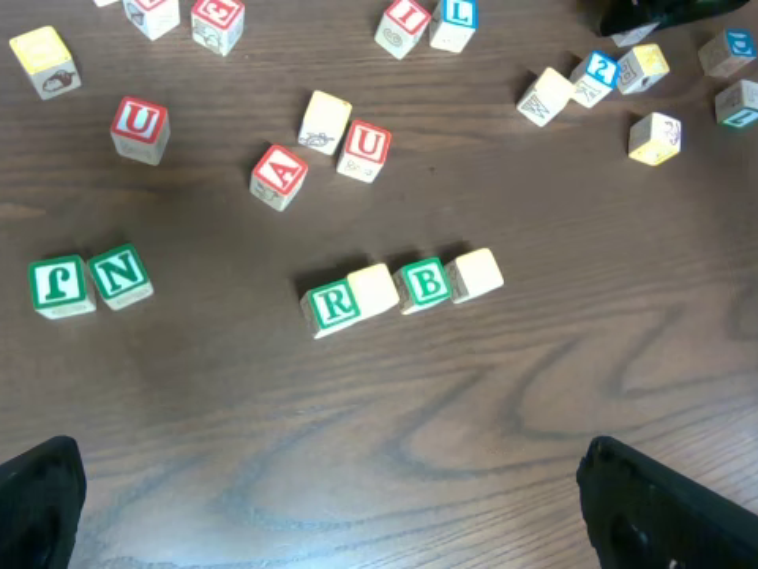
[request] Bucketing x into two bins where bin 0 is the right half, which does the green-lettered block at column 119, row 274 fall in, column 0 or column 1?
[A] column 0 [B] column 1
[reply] [B] column 1
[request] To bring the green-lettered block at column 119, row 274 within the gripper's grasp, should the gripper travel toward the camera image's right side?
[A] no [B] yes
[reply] [A] no
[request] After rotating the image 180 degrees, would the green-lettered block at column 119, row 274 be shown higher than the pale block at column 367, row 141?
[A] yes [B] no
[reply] [A] yes
